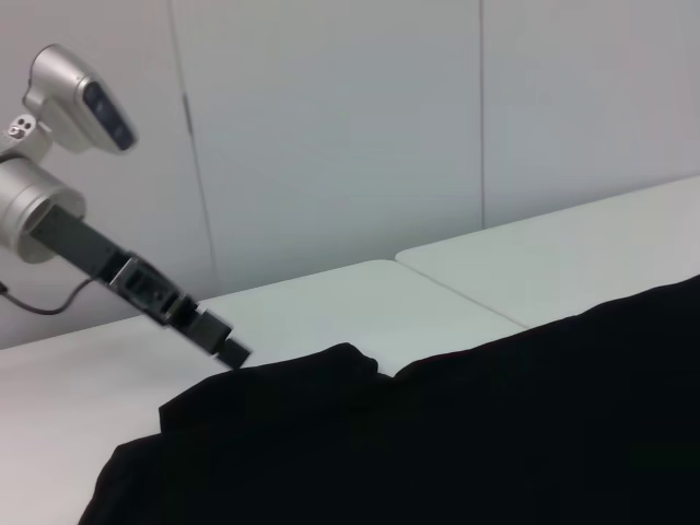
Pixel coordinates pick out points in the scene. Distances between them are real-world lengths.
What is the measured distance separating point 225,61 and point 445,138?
30.9 centimetres

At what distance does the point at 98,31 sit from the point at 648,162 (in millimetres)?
794

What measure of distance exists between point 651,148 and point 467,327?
0.577 meters

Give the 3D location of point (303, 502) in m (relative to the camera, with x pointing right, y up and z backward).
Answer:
(-0.032, -0.145, -0.404)

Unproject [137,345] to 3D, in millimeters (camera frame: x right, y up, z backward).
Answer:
(-219, -80, -664)

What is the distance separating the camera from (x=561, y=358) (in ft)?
1.809

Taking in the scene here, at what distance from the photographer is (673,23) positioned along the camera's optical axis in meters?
0.961

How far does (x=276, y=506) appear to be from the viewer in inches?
15.82

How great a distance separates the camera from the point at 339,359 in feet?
1.903

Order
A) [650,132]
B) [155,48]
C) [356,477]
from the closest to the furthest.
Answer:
[356,477] → [155,48] → [650,132]

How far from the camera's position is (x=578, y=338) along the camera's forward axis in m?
0.581

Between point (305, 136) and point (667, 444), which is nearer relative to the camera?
point (667, 444)

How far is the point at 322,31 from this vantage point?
2.630 feet

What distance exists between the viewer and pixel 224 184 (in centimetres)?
81.9

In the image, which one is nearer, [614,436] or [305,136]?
[614,436]

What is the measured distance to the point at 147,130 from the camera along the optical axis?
30.37 inches

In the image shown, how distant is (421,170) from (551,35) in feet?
0.830

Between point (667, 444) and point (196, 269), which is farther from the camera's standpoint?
point (196, 269)

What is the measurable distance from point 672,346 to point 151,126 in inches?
23.21

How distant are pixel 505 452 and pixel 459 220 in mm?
552

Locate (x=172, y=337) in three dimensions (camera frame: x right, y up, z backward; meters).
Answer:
(-0.187, -0.074, -0.673)

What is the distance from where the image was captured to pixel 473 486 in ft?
1.338

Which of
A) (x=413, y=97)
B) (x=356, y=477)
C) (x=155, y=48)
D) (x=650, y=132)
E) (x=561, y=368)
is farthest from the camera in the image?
(x=650, y=132)
